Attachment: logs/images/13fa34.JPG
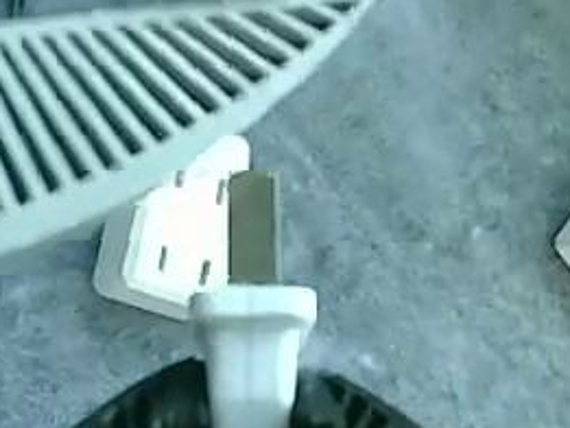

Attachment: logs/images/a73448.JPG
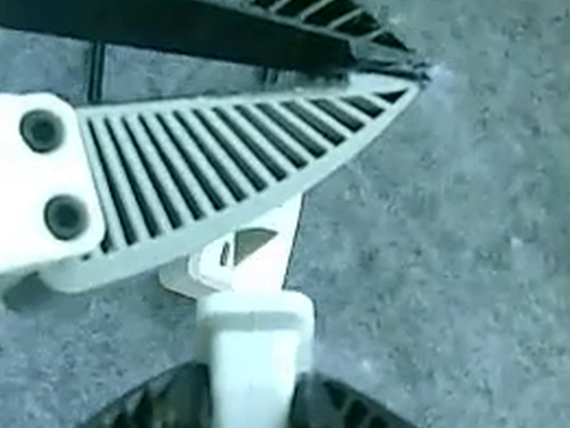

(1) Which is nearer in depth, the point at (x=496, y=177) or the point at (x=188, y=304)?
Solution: It looks like the point at (x=188, y=304) is nearer.
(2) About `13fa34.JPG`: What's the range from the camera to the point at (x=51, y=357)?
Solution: Its depth is about 24.2 cm.
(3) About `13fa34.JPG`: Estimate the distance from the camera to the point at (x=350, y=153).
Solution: 28.2 cm, roughly.
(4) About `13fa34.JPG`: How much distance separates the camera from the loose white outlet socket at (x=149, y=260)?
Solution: Roughly 23.3 cm.
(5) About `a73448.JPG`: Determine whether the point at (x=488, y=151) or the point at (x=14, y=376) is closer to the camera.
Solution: It looks like the point at (x=14, y=376) is nearer.
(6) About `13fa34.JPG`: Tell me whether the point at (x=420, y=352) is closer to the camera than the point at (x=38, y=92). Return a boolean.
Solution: False
